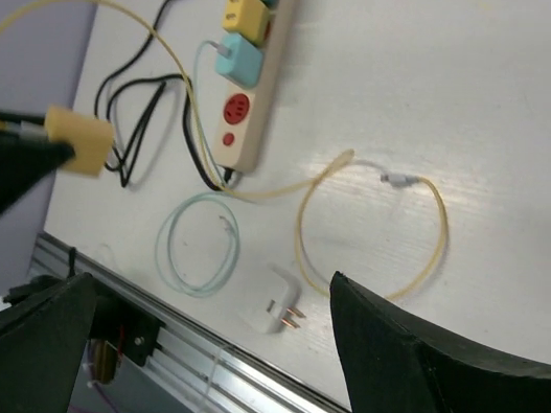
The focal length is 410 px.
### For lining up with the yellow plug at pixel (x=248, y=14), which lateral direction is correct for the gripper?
right

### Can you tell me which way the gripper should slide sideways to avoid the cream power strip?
left

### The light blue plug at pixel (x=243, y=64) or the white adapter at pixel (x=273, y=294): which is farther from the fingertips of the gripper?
light blue plug

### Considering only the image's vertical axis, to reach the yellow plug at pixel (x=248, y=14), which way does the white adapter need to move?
up

